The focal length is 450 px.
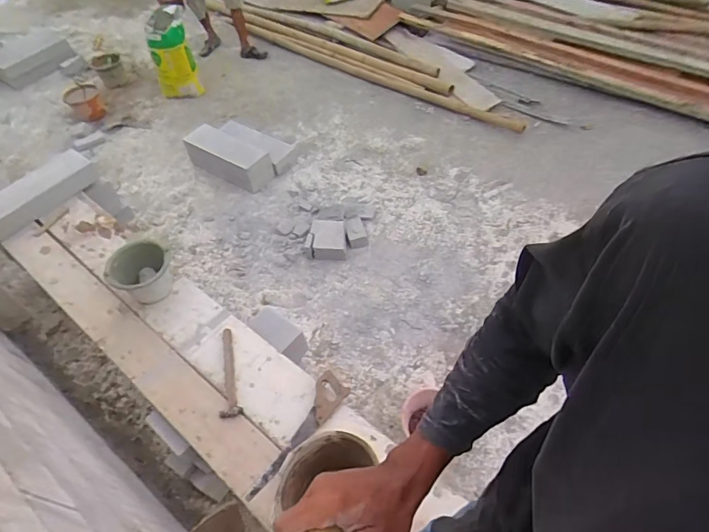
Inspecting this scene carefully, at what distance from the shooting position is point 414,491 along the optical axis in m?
0.424

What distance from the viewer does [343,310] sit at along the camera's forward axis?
221.0 centimetres

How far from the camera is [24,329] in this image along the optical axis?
213.7cm

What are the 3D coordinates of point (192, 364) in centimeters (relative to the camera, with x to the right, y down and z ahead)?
(-57.5, 34.7, 160.5)

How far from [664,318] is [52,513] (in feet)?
3.490

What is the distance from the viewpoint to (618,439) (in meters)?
0.238

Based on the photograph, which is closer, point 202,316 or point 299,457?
point 299,457

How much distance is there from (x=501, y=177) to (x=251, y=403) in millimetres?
2056

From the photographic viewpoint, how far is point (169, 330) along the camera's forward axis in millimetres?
1713

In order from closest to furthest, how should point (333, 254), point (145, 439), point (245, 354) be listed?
point (245, 354) < point (145, 439) < point (333, 254)

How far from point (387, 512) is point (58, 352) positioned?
2.249m

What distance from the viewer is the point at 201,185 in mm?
2736

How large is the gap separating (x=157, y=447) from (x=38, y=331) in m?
0.887

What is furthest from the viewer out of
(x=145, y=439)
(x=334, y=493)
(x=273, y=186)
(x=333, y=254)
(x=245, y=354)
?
(x=273, y=186)

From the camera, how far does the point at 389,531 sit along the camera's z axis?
15.65 inches

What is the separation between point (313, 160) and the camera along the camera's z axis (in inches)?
111.75

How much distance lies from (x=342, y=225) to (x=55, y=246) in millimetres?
1343

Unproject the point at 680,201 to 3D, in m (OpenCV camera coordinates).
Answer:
(0.150, -0.030, 0.208)

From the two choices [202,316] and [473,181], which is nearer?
[202,316]

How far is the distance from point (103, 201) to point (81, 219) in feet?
0.745

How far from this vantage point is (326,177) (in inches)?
108.87

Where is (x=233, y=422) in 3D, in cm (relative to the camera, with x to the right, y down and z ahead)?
(-38.7, 49.9, 144.9)

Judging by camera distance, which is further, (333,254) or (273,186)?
(273,186)
